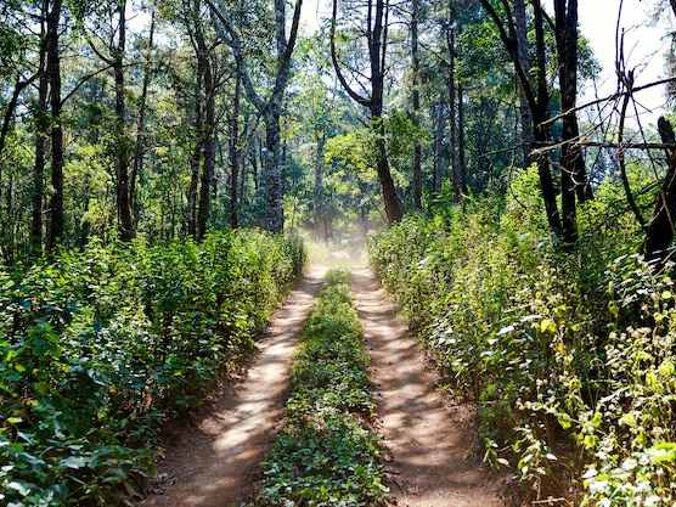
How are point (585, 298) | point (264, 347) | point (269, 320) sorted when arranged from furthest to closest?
point (269, 320) → point (264, 347) → point (585, 298)

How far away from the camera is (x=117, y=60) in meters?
17.5

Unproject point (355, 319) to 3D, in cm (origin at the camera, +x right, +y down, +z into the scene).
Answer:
(36, 136, 1080)

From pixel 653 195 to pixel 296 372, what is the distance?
5.27 meters

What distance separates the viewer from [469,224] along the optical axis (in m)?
8.96

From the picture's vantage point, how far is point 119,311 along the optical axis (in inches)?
216

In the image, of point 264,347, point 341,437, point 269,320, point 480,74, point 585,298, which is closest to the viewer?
point 585,298

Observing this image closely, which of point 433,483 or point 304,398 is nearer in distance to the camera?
point 433,483

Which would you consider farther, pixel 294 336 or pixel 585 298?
pixel 294 336

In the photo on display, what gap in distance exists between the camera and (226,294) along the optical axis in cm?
866

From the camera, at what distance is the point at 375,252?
68.6 ft

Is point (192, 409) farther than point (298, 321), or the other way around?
point (298, 321)

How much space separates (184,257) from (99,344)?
3.30 metres

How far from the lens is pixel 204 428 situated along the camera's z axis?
6.22 meters

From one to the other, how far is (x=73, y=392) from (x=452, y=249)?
573cm

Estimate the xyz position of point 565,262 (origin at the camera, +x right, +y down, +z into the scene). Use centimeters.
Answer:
(214, 8, 495)

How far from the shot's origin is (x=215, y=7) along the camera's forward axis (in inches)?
715

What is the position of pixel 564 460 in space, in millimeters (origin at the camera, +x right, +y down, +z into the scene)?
(1726, 1575, 4008)

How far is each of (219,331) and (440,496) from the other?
4.74m

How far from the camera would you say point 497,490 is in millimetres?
4376

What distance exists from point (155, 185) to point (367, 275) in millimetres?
18555

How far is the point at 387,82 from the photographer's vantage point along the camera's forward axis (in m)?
42.6

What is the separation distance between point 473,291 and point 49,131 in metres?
12.7
